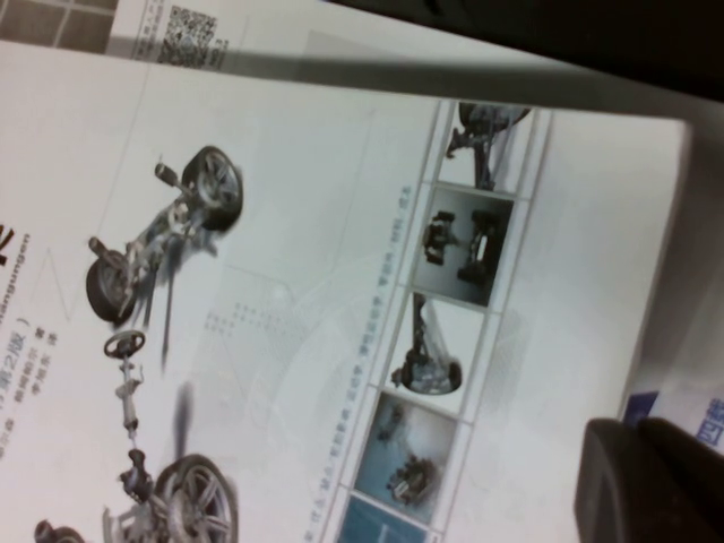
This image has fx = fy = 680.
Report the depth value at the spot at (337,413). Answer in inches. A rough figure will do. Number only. 7
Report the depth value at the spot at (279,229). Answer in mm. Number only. 193
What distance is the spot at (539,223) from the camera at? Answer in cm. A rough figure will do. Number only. 16
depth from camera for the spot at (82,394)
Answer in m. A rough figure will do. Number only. 0.22
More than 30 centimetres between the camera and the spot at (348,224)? No.
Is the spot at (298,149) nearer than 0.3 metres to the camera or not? Yes.
